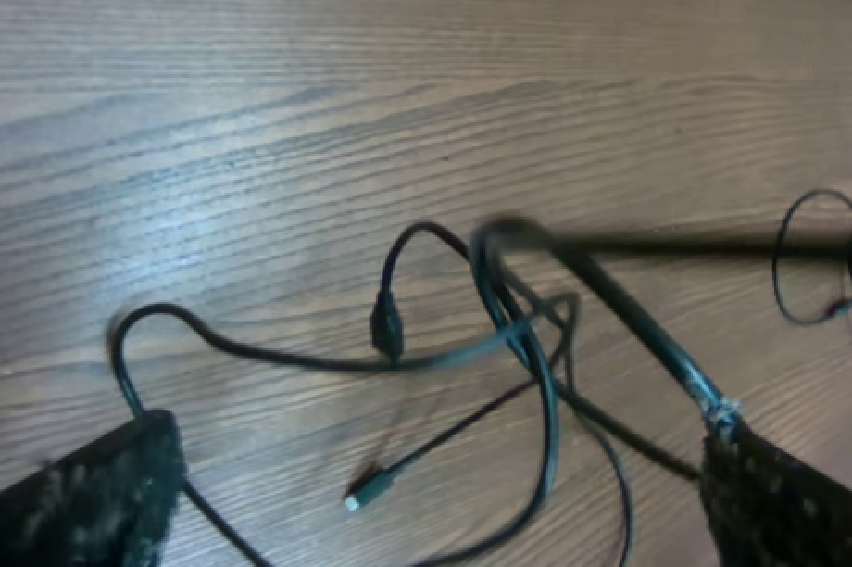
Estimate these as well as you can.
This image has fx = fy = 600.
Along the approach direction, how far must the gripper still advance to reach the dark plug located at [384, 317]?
Approx. 23.3 cm.

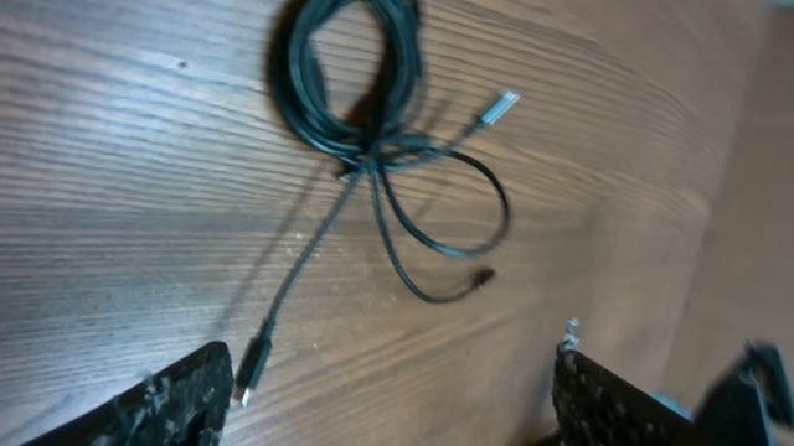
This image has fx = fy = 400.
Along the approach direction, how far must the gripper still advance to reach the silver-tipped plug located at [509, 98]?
Approx. 28.2 cm.

